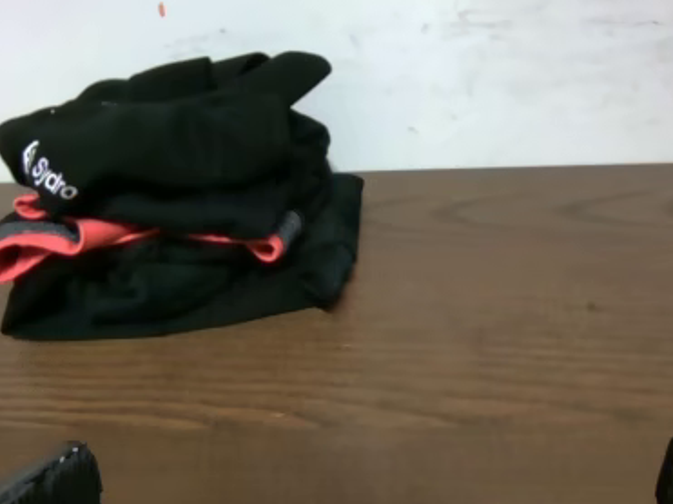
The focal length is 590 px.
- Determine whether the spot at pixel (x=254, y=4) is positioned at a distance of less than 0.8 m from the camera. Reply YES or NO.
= YES
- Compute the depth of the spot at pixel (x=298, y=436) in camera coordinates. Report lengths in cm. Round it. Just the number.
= 32
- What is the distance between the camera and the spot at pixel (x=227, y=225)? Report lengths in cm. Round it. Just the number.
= 37
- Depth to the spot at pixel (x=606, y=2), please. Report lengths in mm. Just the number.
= 522
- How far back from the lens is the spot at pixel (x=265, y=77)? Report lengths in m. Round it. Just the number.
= 0.42
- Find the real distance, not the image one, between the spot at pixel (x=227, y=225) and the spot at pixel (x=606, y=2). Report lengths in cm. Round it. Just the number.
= 41
